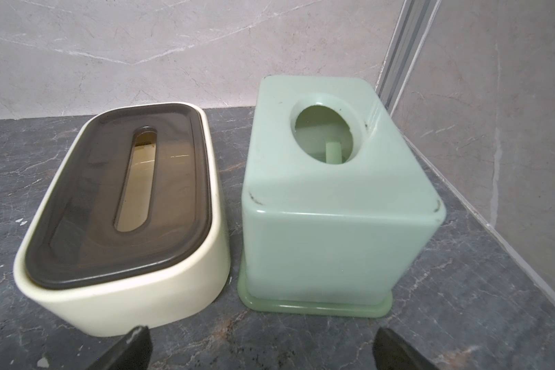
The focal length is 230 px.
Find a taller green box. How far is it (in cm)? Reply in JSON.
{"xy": [333, 213], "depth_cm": 11.5}
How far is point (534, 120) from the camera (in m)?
0.24
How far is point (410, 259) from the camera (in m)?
0.13
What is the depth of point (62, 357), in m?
0.16
